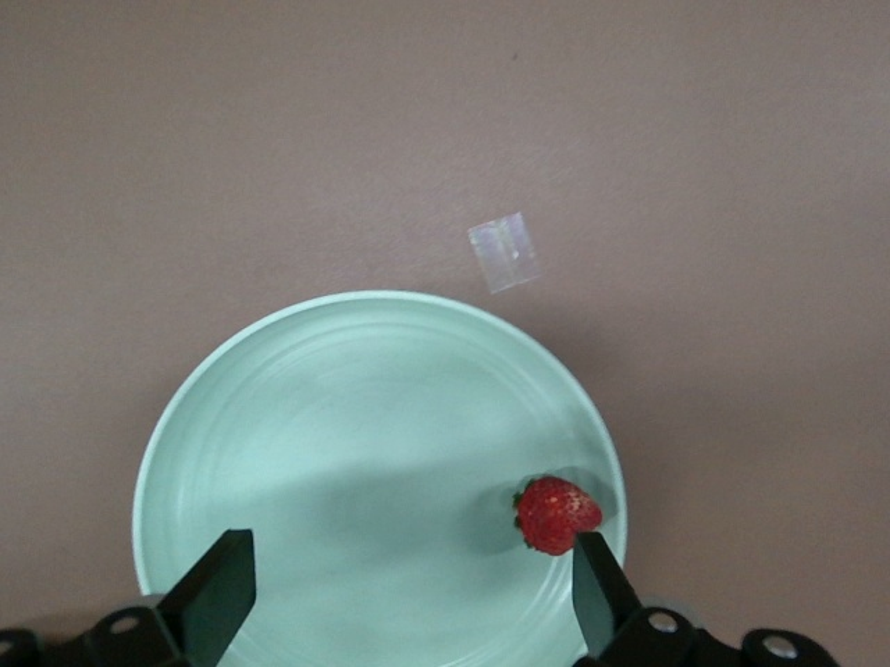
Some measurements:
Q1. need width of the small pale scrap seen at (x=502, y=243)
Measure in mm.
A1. About 24 mm

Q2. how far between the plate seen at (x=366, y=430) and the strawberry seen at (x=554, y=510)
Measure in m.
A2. About 0.085 m

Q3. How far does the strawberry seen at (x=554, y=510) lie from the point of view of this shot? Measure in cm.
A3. About 21.4 cm

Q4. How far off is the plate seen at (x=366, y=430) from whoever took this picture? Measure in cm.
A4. About 23.5 cm

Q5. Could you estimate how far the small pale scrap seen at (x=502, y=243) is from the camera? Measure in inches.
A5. About 9.2 in

